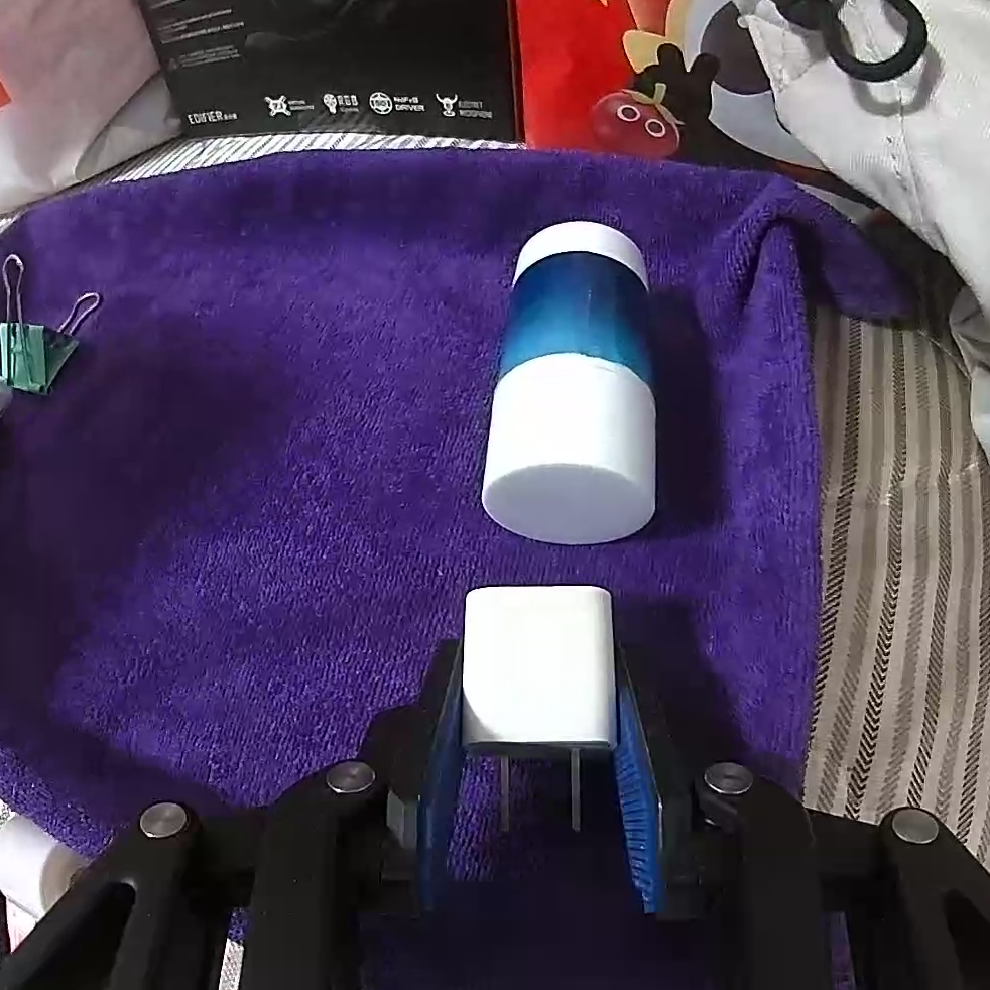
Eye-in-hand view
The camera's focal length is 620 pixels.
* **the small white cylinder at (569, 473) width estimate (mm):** 31
